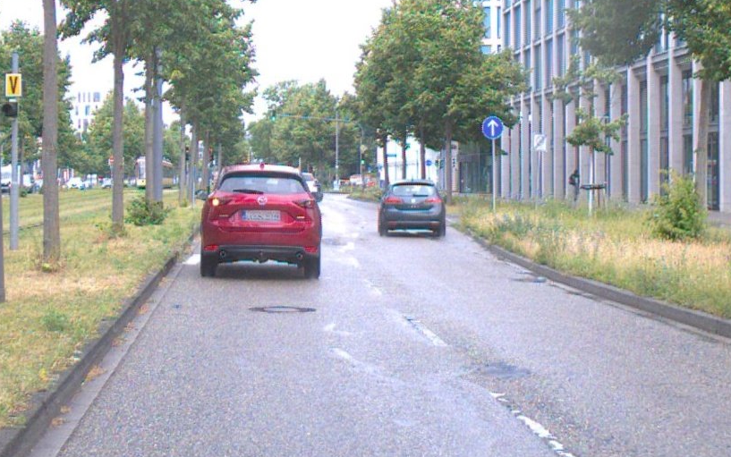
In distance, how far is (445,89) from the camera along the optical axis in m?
67.6

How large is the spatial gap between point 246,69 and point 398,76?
7.48 m

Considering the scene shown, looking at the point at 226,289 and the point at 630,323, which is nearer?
the point at 630,323

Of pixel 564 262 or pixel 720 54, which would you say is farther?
pixel 720 54

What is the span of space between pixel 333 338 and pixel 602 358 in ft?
8.66

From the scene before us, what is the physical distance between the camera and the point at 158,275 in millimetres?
19887

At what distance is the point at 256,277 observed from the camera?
72.6 ft

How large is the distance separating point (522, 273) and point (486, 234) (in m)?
9.54

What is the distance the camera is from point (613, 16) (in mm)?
30556

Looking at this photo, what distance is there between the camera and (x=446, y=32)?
67945mm

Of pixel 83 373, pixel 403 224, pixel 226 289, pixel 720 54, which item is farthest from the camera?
pixel 403 224

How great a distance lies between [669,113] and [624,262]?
5050 cm

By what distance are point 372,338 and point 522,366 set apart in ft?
7.24

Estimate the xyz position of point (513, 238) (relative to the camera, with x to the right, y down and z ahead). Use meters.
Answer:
(3.00, 0.19, 29.66)

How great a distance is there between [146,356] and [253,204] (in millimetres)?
8446

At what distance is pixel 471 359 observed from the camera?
12.5 m

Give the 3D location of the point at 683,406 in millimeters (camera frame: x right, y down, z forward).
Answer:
(2167, 1156, 10090)

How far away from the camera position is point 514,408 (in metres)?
9.94

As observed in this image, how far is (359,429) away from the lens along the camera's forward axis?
8891mm

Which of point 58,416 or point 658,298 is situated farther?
point 658,298

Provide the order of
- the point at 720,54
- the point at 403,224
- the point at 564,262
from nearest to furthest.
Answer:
the point at 564,262 → the point at 720,54 → the point at 403,224

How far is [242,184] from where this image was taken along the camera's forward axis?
21345mm

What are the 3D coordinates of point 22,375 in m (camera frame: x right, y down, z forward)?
(-2.30, 0.94, 9.61)
